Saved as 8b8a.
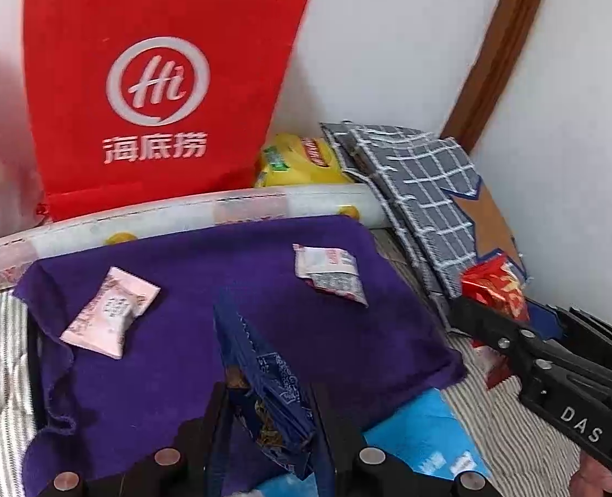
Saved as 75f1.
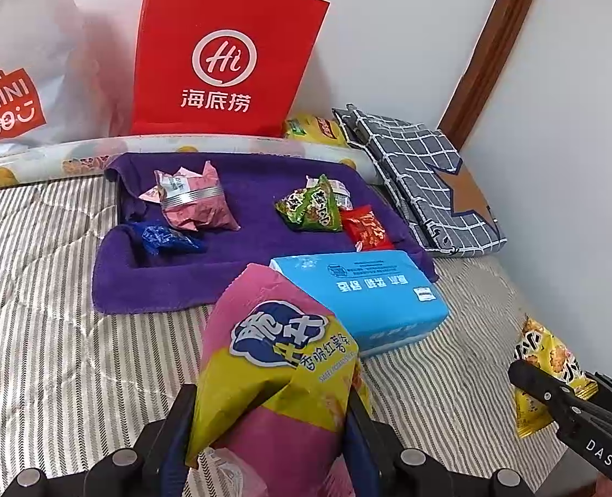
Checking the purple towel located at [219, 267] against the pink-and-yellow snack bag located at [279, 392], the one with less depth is the pink-and-yellow snack bag.
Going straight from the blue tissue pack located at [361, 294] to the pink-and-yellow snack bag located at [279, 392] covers 19 centimeters.
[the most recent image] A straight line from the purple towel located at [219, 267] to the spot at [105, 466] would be 22 centimeters long.
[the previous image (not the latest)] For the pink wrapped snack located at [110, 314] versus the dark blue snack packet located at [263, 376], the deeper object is the pink wrapped snack.
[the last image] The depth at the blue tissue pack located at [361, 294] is 26 centimeters.
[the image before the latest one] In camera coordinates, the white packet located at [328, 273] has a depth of 32 centimeters.
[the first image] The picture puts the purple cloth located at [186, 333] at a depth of 25 centimeters.
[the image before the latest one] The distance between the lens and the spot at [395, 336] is 31 centimeters.
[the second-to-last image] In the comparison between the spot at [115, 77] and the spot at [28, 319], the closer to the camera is the spot at [28, 319].
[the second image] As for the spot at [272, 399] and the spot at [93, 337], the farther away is the spot at [93, 337].
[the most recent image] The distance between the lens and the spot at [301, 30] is 39 centimeters.
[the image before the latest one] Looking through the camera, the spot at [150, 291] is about 25 centimeters away.
